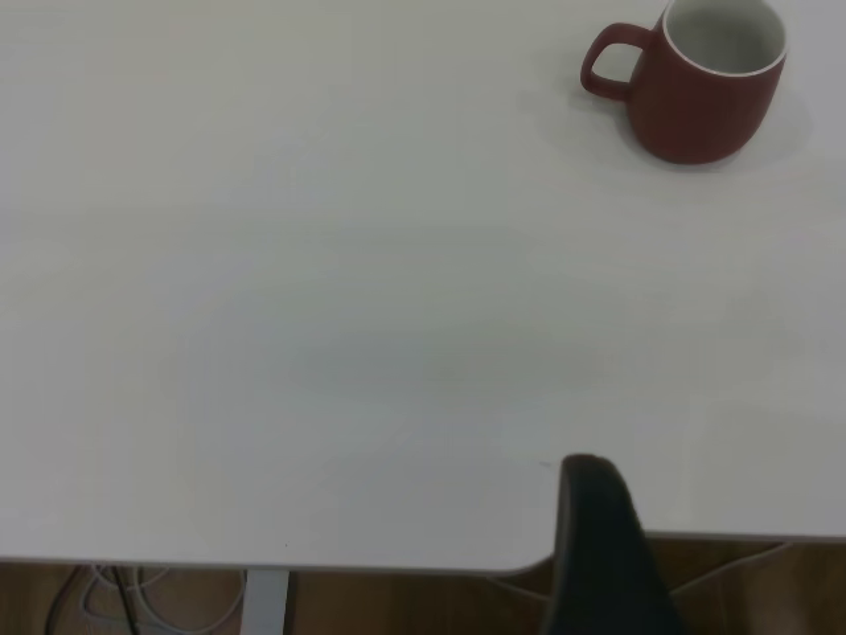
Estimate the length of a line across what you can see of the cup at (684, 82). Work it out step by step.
True size ≈ 12.9 cm
Endpoints: (582, 82), (776, 82)
Size in the image = 776 - 582 = 194 px
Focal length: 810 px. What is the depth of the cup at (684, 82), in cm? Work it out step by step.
Distance = focal length × true size / size in the image = 810 × 12.9 / 194 = 53.9 cm
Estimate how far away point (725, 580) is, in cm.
119.4
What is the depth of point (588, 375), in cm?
50.5
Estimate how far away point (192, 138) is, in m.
0.582
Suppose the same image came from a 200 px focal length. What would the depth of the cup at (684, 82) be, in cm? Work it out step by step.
Distance = focal length × true size / size in the image = 200 × 12.9 / 194 = 13.3 cm
